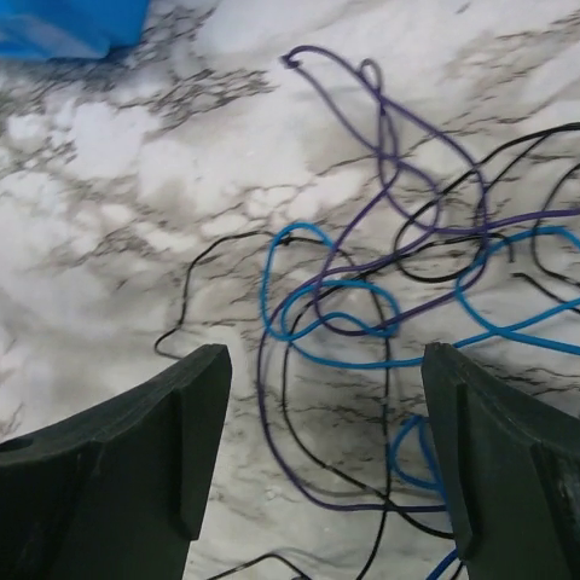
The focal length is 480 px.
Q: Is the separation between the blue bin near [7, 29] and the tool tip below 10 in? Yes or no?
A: yes
